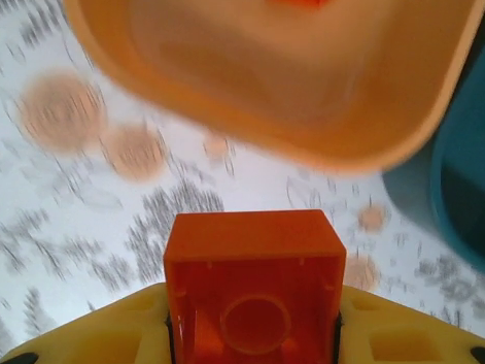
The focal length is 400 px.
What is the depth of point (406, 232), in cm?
24.7
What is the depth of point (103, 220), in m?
0.209
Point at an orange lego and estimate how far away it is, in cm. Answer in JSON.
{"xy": [254, 279], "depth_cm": 7.3}
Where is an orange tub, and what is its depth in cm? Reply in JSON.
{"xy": [341, 86], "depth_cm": 22.4}
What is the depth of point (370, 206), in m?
0.240
